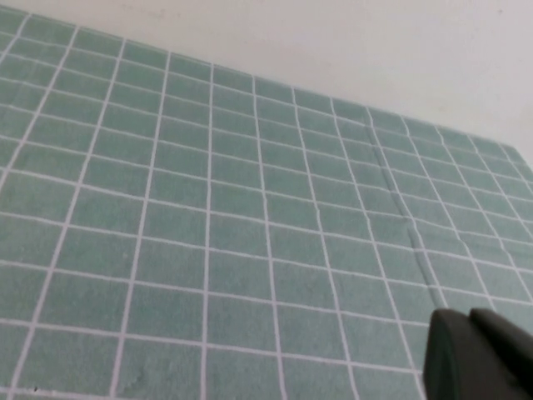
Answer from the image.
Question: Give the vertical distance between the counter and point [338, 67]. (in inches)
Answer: 1.4

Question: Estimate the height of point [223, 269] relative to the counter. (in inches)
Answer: 0.0

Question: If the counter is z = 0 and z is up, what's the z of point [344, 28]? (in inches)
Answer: 3.3

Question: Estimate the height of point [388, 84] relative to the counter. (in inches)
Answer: 1.3

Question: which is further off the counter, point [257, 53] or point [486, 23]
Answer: point [486, 23]

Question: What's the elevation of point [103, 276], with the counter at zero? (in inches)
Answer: 0.0

